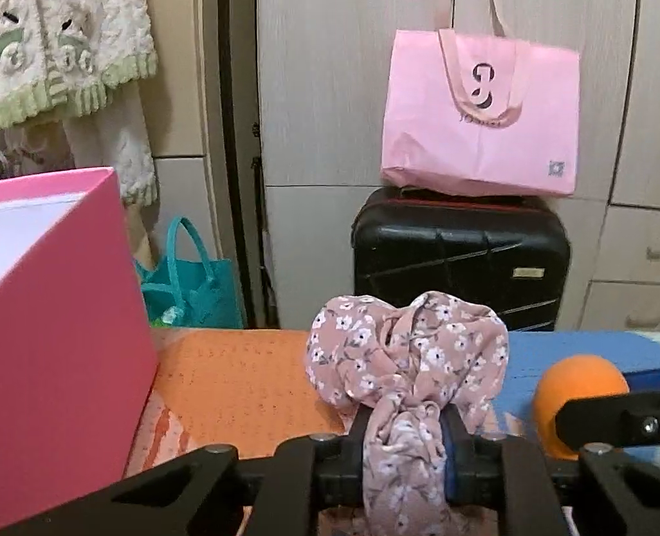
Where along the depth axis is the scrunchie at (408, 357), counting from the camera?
The scrunchie at (408, 357) sits about 14.8 centimetres away.
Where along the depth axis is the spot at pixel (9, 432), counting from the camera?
The spot at pixel (9, 432) sits about 10.9 centimetres away.
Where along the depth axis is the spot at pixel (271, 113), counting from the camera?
The spot at pixel (271, 113) sits about 87.5 centimetres away.
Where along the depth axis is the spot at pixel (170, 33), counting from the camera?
The spot at pixel (170, 33) sits about 91.6 centimetres away.
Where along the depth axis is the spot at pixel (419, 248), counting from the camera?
The spot at pixel (419, 248) sits about 72.1 centimetres away.
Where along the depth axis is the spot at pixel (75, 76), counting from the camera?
The spot at pixel (75, 76) sits about 74.8 centimetres away.
